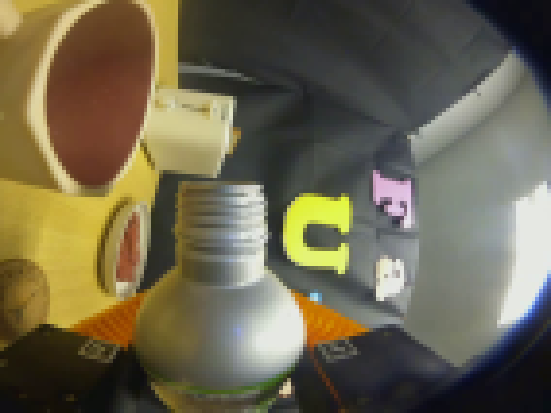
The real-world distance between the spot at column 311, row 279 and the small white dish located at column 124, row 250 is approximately 64.3 cm.
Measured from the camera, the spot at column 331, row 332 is 9.0 cm away.
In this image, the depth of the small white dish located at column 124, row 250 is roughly 33.3 cm.
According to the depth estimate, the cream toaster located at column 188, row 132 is 36.2 cm from the camera.
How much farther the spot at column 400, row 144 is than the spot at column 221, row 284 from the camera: 123.5 cm.
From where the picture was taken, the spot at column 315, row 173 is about 91.2 cm away.
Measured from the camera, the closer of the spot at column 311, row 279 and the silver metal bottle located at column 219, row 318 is the silver metal bottle located at column 219, row 318.
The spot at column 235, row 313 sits 7.0 cm from the camera.
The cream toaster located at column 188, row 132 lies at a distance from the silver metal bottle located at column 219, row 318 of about 37.4 cm.
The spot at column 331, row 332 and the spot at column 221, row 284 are 5.9 cm apart.
